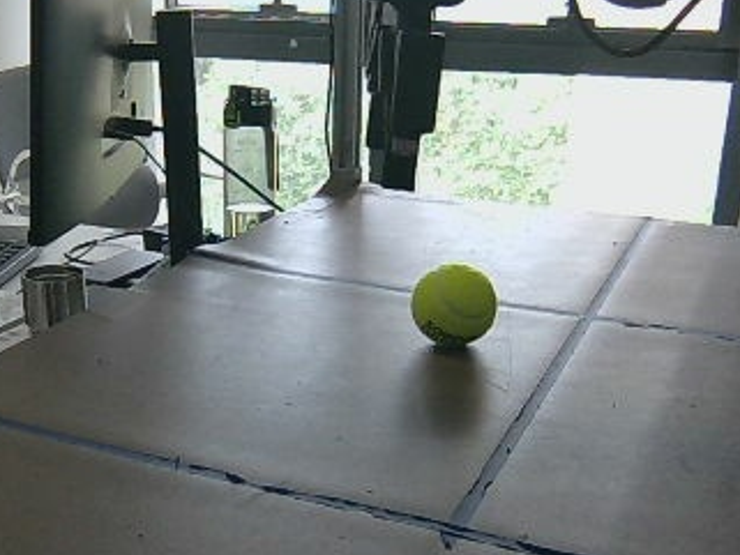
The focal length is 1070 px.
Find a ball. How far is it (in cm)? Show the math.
Position in the image: (455, 305)
Edges: (416, 324), (492, 285)
Span in pixels = √((492 - 416)² + (324 - 285)²) = 85 px
Actual span ≈ 6.6 cm
Distance from the camera = focal length · actual span / span in pixels = 1070 · 6.6 / 85 = 83.1 cm
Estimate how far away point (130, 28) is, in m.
1.24
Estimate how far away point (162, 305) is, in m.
0.96
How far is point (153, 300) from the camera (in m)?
0.98
